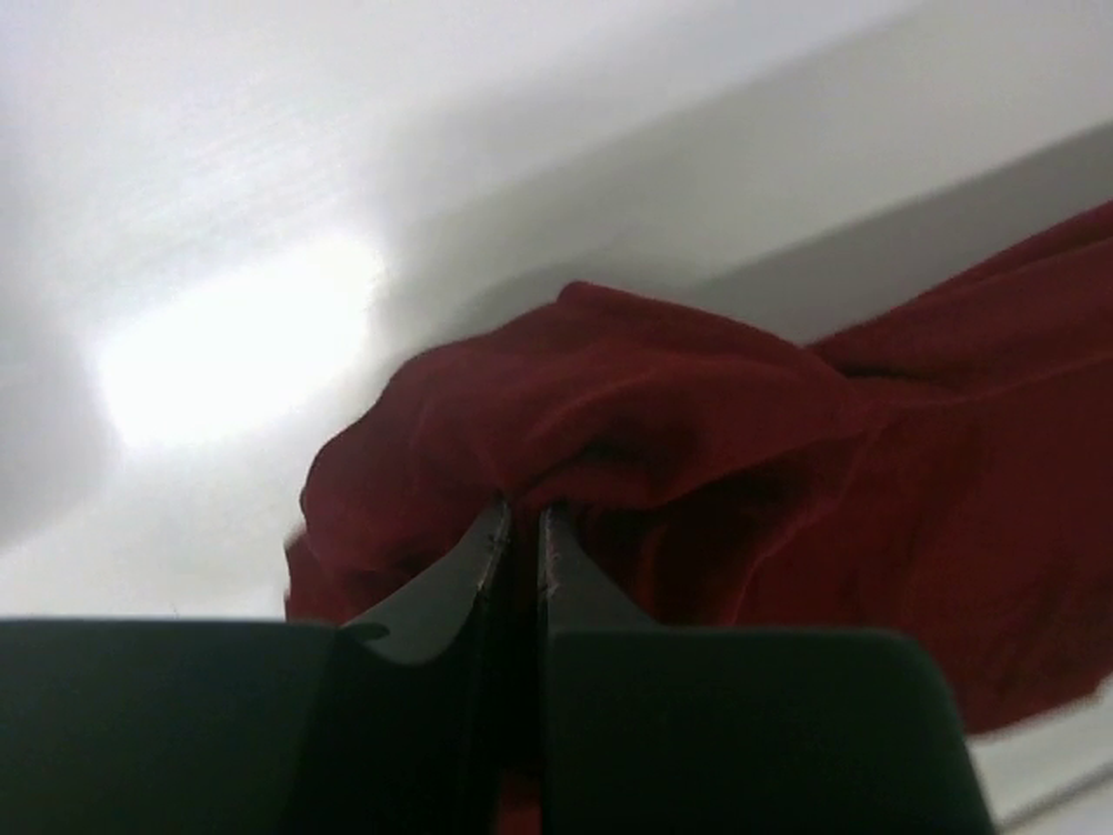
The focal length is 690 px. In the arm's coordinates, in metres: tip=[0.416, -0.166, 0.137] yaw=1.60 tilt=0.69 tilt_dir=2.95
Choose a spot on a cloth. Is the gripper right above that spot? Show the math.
Cloth: at (901, 474)
Going straight down, the gripper lands at: (486, 401)
Offset right in the picture ≈ 0.149 m
Offset up in the picture ≈ -0.022 m
Picture right, in the arm's axes = (cos(yaw), sin(yaw)) = (cos(1.60), sin(1.60)) = (-0.029, 1.000)
Picture up, in the arm's axes = (-sin(yaw), cos(yaw)) = (-1.000, -0.029)
Move = offset right * picture right + offset up * picture up = 0.149 * (-0.029, 1.000) + (-0.022) * (-1.000, -0.029) = (0.018, 0.150) m
Goal = tip + move = (0.416, -0.166) + (0.018, 0.150) = (0.434, -0.016) m
Distance to move = sqrt(0.018^2 + 0.150^2) = 0.151 m
Lined up (within 0.02 m)? 0.151 >= 0.02, so no
